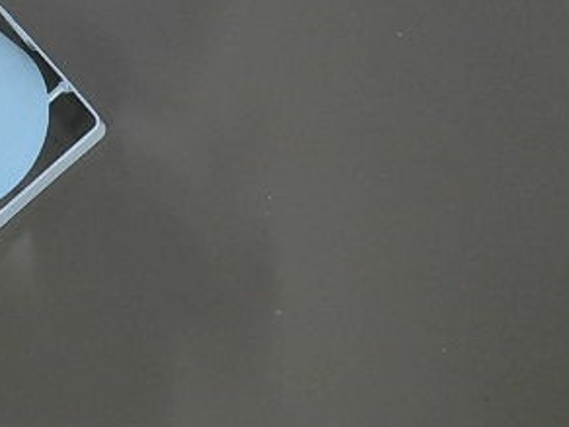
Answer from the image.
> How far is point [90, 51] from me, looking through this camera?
About 43 cm.
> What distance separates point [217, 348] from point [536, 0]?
About 21 cm.
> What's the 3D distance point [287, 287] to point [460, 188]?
About 9 cm.
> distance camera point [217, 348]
About 40 cm.
